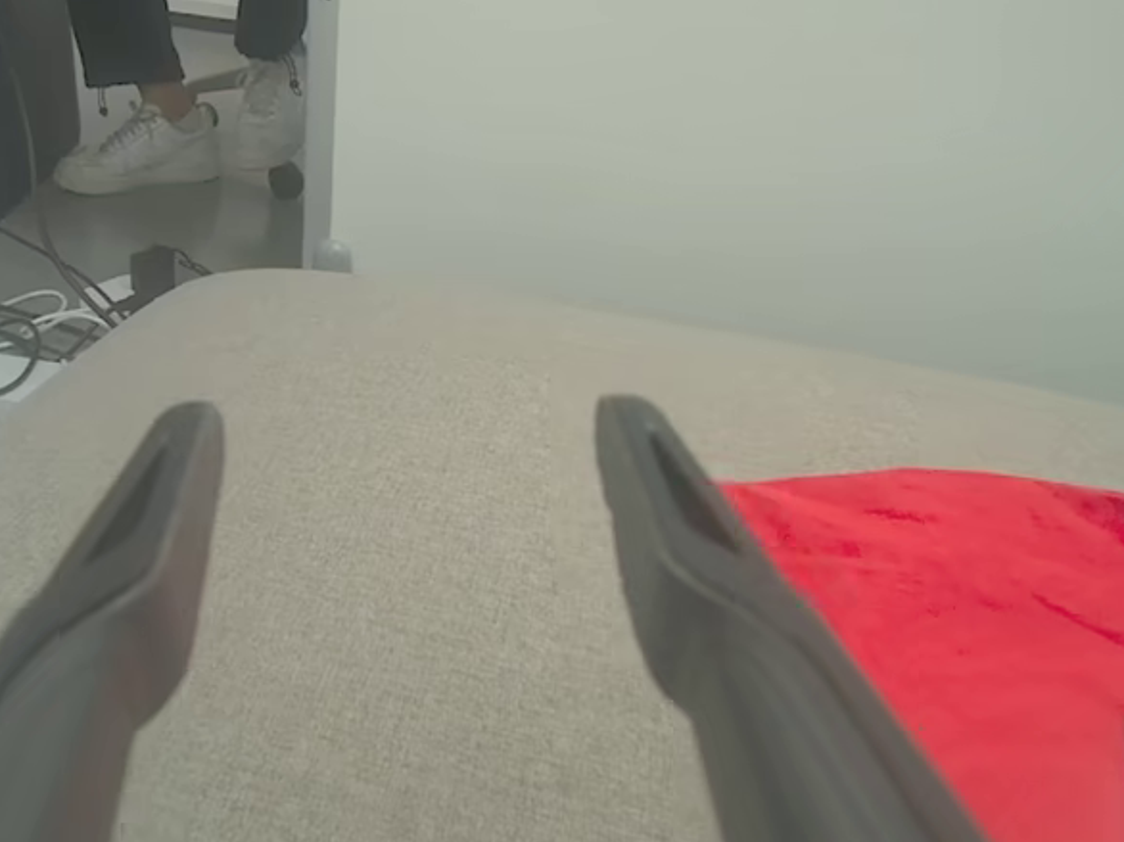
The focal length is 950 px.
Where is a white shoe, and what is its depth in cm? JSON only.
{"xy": [150, 156], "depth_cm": 177.2}
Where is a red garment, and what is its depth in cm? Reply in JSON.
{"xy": [1019, 597], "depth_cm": 31.7}
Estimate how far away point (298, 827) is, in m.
0.262
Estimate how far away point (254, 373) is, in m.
0.476
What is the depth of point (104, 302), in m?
1.304
